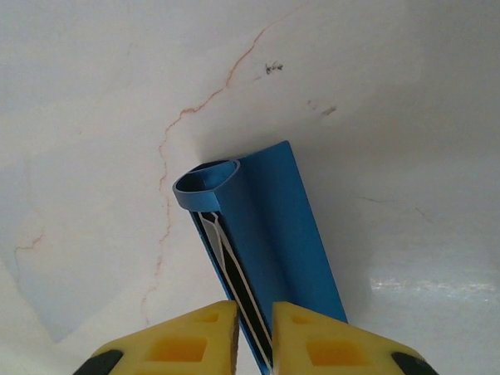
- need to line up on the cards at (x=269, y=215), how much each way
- Right 0.005 m, then up 0.012 m.
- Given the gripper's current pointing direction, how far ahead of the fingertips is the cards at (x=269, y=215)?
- 0.038 m.
